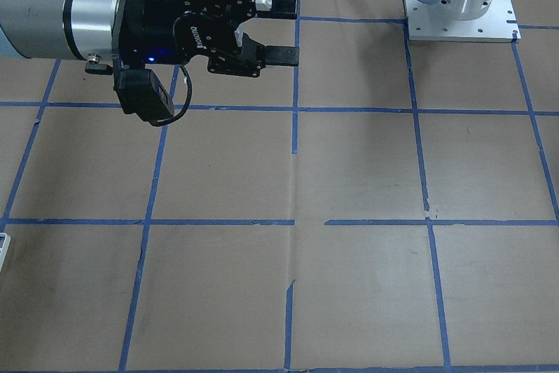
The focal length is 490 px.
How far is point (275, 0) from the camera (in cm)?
45.4
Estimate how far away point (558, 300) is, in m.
0.804
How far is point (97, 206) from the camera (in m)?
0.851
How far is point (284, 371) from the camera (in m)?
0.734
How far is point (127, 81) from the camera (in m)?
0.442
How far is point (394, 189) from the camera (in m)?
0.895
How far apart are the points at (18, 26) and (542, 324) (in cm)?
81.7
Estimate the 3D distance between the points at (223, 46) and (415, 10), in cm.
69.0
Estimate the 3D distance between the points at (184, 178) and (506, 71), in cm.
69.5
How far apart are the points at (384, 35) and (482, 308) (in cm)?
59.9
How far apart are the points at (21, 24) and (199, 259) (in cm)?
47.0
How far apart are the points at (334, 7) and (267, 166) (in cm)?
43.0
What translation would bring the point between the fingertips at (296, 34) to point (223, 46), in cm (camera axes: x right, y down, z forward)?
-7.8, 1.2, 0.5
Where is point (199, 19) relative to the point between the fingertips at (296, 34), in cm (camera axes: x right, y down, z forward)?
-9.1, -0.4, -3.9
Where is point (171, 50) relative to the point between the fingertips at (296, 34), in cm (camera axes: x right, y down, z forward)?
-12.1, 2.3, -2.9
